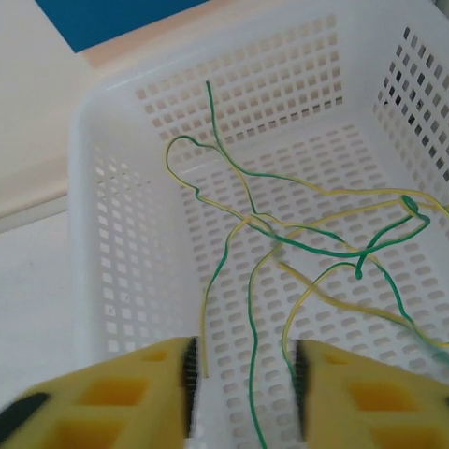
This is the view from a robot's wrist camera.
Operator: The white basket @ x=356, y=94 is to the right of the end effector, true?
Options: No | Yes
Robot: Yes
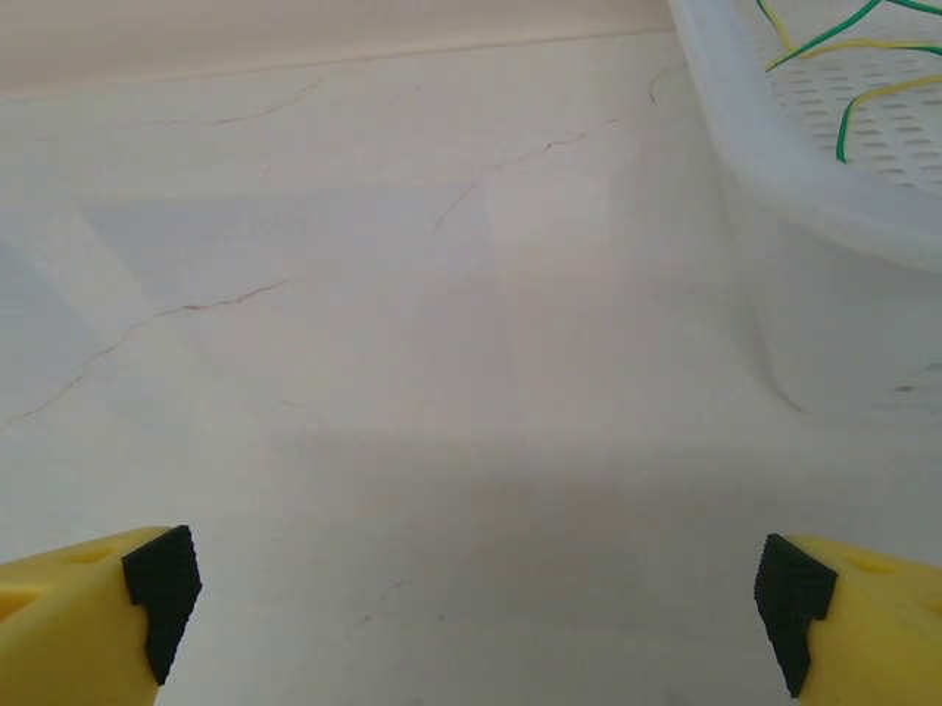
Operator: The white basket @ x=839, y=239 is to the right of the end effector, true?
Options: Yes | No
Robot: Yes
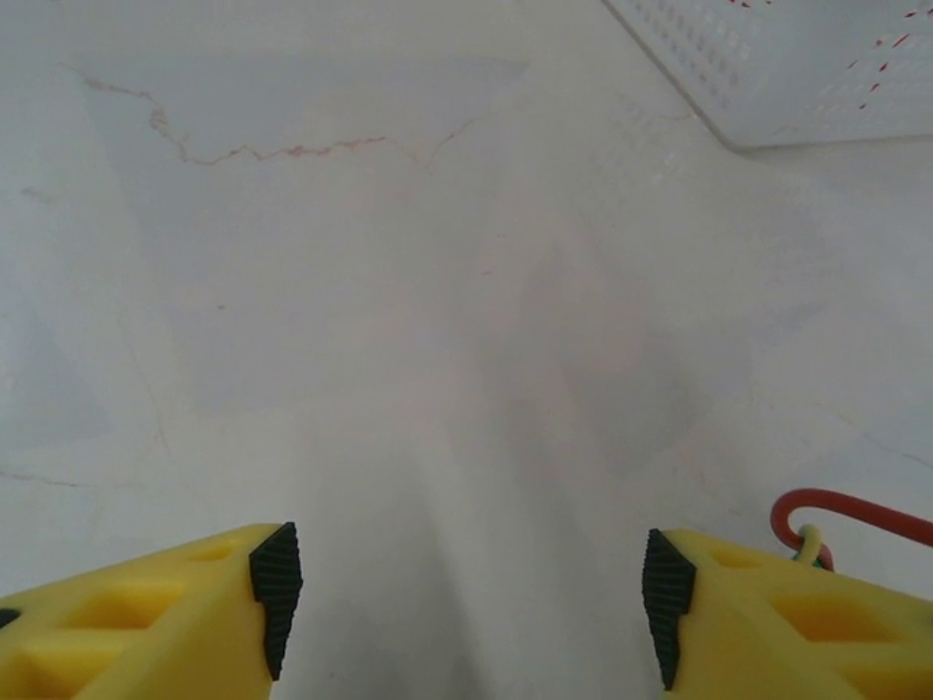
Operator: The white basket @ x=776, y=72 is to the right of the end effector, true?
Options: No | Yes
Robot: Yes
